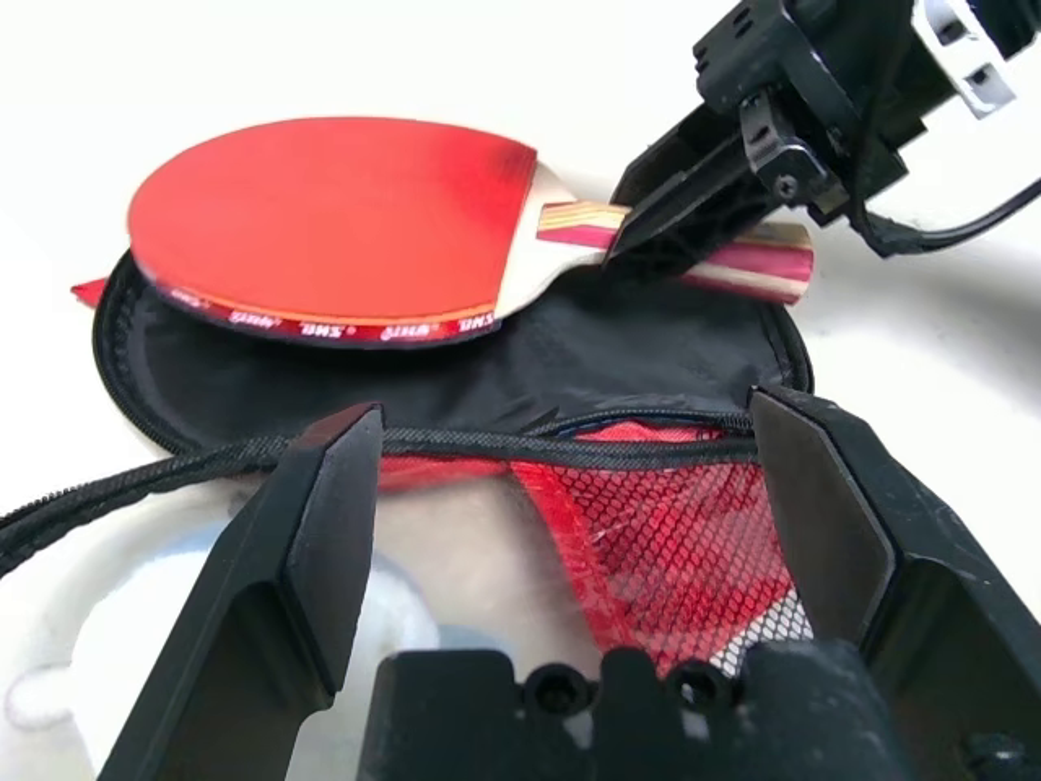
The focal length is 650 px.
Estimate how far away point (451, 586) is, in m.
0.202
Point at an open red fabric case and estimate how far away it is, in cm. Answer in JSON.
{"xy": [488, 366], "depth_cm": 25.4}
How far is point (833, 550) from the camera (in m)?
0.089
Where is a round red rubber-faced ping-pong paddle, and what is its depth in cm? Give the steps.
Pixel: (332, 222)
Edges: (129, 231), (614, 231)
Apparent size = 614 - 129 = 485 px
True size ≈ 18.7 cm
Distance = focal length · true size / apparent size = 650 · 18.7 / 485 = 25.1 cm
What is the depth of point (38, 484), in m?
0.203
